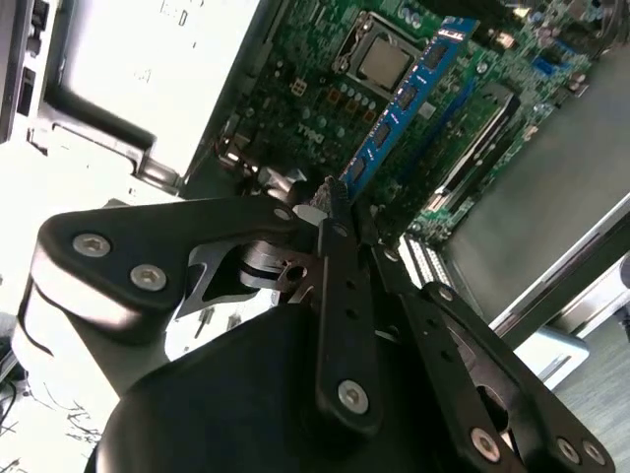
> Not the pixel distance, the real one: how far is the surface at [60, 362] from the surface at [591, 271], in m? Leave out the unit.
0.284
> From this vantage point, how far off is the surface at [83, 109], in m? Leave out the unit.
0.210
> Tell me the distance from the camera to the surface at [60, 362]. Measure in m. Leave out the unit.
0.078
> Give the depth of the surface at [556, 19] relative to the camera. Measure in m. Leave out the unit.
0.310
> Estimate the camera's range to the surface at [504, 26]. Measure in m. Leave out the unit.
0.302
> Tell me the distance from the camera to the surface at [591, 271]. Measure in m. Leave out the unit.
0.247
